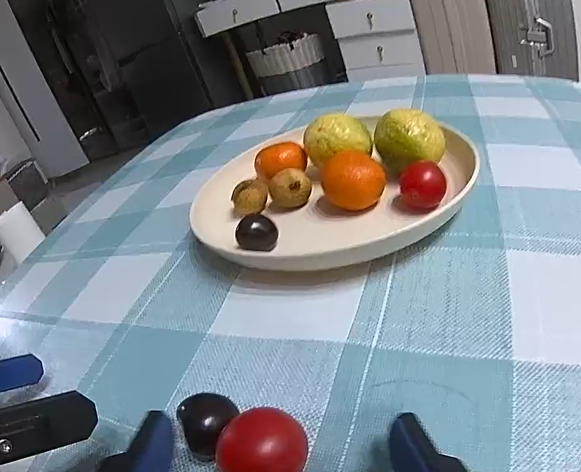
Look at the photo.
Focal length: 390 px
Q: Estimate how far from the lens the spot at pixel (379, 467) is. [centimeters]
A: 11.8 cm
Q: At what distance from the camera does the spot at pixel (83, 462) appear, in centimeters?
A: 15.0 cm
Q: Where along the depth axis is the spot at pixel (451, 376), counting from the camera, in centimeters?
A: 14.0 cm
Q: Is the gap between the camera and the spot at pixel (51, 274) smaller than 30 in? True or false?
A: True
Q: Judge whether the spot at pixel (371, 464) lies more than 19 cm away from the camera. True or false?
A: False
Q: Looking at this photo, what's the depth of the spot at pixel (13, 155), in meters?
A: 2.833 m
